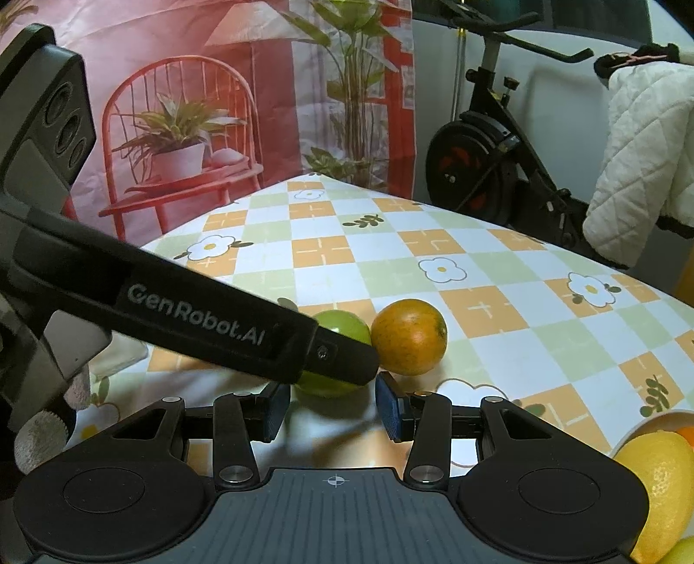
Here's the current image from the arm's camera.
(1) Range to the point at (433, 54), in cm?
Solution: 108 cm.
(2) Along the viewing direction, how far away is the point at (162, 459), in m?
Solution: 0.06 m.
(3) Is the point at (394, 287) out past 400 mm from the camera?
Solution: No.
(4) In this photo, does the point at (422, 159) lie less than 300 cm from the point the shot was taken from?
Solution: Yes.
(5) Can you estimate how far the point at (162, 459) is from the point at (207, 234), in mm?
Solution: 338 mm.
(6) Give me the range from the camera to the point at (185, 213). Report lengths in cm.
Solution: 79 cm.
